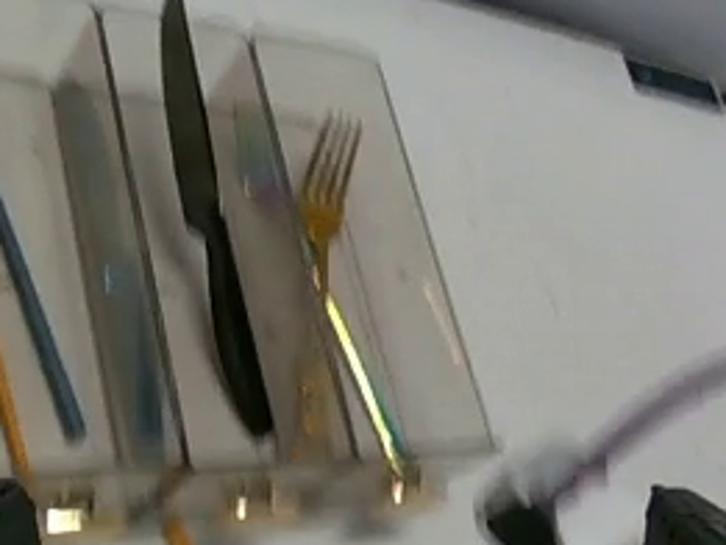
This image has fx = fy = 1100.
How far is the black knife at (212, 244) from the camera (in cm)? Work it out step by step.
True span ≈ 20.0 cm
Edge pixels: (163, 13), (253, 437)
Apparent span = √((253 - 163)² + (437 - 13)²) = 433 px
Distance = focal length · true span / apparent span = 1100 · 20.0 / 433 = 50.8 cm
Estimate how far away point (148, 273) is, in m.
0.497
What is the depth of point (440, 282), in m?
0.585
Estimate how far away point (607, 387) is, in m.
0.662
